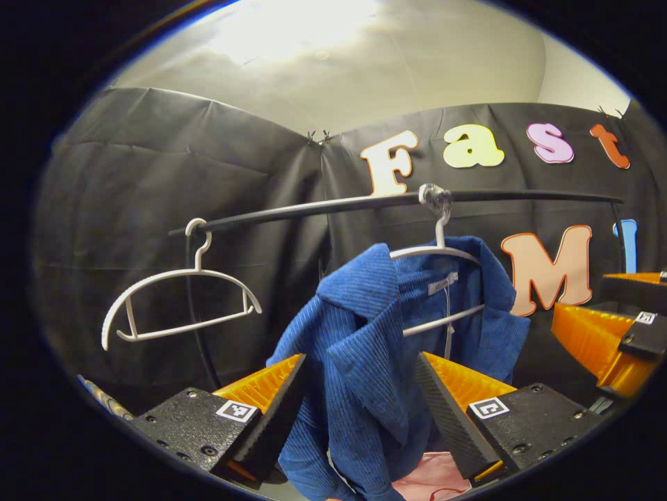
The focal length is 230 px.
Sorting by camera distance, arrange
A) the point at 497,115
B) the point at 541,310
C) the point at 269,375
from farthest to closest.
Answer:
the point at 497,115
the point at 541,310
the point at 269,375

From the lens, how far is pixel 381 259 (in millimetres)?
180

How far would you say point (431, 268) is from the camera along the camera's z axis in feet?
0.756

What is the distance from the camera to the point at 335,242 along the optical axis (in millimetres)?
951

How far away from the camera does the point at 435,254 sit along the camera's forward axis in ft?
0.756

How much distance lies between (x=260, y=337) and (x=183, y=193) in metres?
0.579

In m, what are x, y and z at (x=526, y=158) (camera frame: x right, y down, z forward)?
(0.652, -0.373, 0.484)

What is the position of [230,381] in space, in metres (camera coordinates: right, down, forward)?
(-0.354, 0.472, 0.546)

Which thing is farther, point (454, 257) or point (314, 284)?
point (314, 284)

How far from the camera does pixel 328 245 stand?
3.177 feet

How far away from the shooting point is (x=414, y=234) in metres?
0.727

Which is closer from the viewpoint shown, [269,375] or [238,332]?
[269,375]

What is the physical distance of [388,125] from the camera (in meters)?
0.884

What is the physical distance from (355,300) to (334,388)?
7.6 cm

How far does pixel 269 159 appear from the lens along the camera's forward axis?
32.84 inches

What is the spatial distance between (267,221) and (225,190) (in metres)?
0.508

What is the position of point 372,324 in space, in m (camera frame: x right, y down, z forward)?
(0.025, 0.058, 0.143)

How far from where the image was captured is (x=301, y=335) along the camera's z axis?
5.80 inches

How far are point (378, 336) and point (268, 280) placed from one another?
2.166 ft

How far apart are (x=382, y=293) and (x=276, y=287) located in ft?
2.183

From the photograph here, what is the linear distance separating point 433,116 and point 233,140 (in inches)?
32.95

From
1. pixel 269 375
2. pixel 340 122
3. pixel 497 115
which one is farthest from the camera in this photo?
pixel 340 122

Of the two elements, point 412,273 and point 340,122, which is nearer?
point 412,273
